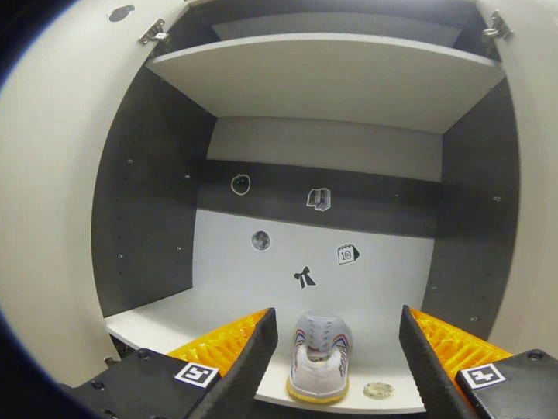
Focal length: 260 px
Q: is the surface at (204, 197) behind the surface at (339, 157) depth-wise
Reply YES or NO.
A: YES
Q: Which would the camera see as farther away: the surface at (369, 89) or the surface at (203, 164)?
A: the surface at (203, 164)
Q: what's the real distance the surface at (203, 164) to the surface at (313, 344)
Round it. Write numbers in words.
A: forty-four centimetres
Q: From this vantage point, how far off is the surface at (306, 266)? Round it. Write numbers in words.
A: forty-four centimetres
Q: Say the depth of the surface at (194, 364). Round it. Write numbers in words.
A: eight centimetres
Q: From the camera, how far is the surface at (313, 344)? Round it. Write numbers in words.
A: twenty-six centimetres
